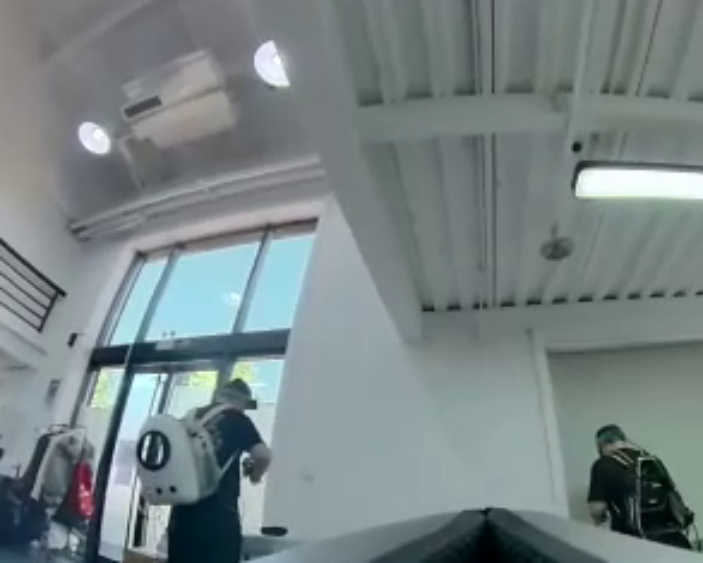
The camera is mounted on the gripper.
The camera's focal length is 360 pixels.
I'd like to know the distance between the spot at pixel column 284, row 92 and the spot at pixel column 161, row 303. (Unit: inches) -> approx. 124.8 inches
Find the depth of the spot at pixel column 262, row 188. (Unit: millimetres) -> approx. 5054 millimetres
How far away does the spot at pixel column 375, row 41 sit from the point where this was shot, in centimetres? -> approx. 151.0 centimetres
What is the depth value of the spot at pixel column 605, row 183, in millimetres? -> approx. 1396 millimetres
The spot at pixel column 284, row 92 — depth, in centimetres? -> approx. 471.7 centimetres
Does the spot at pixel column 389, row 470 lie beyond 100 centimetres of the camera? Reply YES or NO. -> YES
